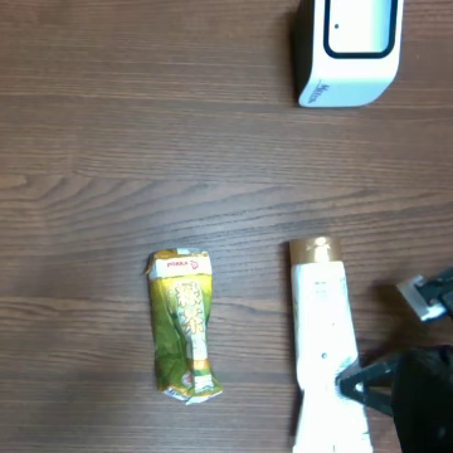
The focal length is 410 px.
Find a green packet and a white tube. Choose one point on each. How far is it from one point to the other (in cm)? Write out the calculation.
Green packet: pixel (181, 274), depth: about 37.1 cm
White tube: pixel (332, 422), depth: about 37.7 cm
Offset across the image: about 19.7 cm
Depth offset = 37.7 - 37.1 = 0.6 cm
Straight-line distance = sqrt(offset across the image^2 + depth offset^2) = sqrt(19.7^2 + 0.6^2) = 19.7 cm
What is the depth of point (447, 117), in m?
0.463
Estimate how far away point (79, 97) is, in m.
0.433
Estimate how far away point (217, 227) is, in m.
0.424
